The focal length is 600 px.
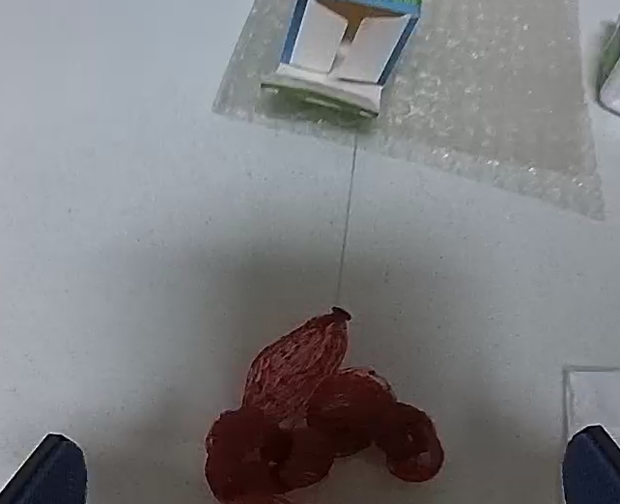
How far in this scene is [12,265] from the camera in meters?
0.217

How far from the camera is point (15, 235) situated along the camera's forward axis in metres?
0.223

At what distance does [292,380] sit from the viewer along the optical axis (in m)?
0.184

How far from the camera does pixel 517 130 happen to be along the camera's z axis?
0.835ft

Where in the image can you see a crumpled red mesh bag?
(314, 437)

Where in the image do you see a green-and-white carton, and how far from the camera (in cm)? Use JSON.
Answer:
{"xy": [352, 17], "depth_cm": 22.0}

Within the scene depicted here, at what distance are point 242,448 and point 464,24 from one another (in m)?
0.233

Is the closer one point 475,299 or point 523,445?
point 523,445

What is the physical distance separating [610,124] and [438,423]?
0.178m

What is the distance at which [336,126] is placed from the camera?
0.830 ft

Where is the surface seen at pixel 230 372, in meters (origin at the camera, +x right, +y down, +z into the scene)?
(-0.028, 0.041, 0.202)

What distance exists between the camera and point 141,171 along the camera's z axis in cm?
23.9

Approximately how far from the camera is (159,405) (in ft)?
0.642

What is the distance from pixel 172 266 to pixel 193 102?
0.266ft

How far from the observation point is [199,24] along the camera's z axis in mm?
281

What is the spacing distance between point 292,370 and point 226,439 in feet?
0.101

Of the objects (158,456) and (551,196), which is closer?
(158,456)

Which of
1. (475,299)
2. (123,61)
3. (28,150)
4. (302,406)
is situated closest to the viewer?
(302,406)

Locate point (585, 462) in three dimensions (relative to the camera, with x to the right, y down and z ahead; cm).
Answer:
(5.0, 3.8, 9.5)
